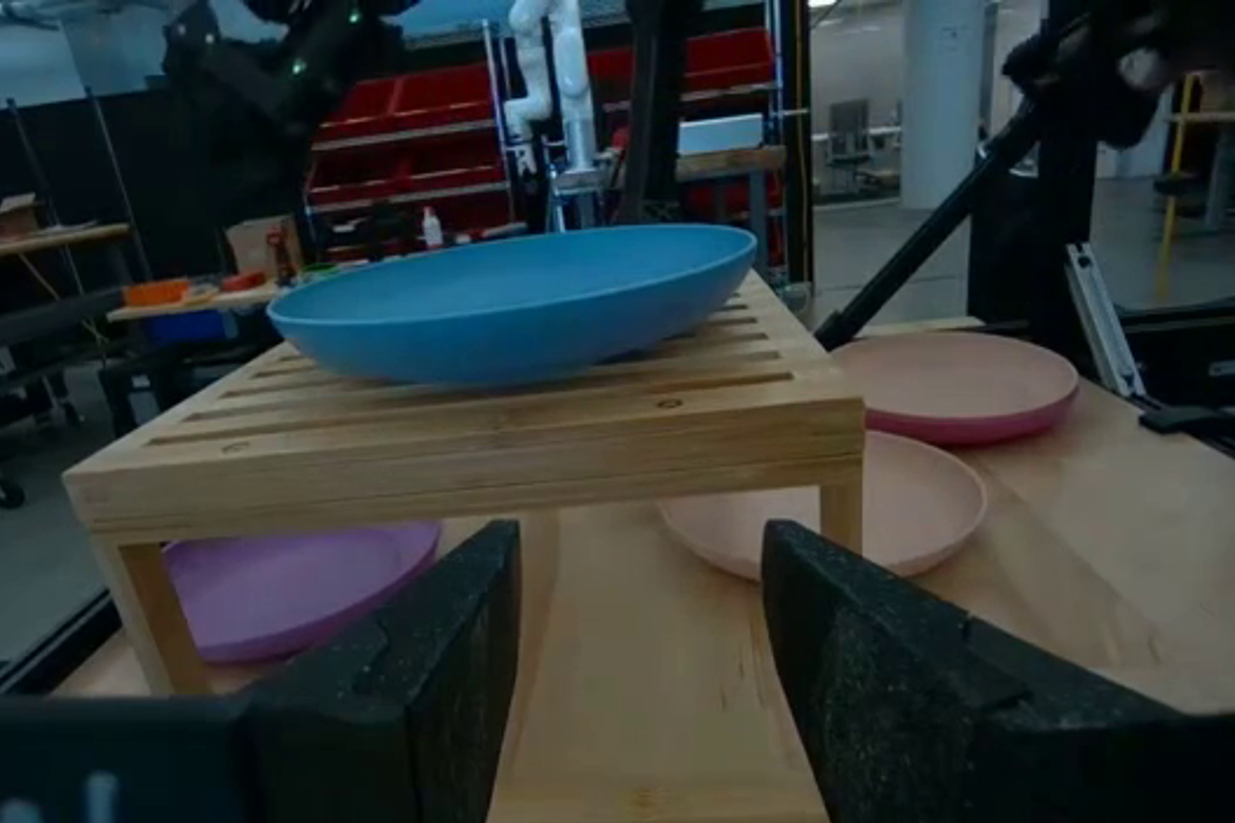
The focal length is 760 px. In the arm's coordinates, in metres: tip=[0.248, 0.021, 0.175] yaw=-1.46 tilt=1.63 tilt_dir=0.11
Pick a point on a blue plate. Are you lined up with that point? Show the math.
Blue plate: at (505, 313)
Going straight down, the gripper lands: below the image
Gap right in the image ≈ -0.031 m
Gap up in the image ≈ 0.111 m
Image right, in the arm's axes = (cos(yaw), sin(yaw)) = (cos(-1.46), sin(-1.46)) = (0.111, -0.994)
Image up, in the arm's axes = (-sin(yaw), cos(yaw)) = (0.994, 0.111)
Move = gap right × image right + gap up × image up = -0.031 × (0.111, -0.994) + 0.111 × (0.994, 0.111) = (0.107, 0.043) m
Goal = tip + move = (0.248, 0.021) + (0.107, 0.043) = (0.355, 0.064) m
Length of the move = √(0.107² + 0.043²) = 0.115 m
Lined up (within 0.02 m)? 0.115 ≥ 0.02, so no
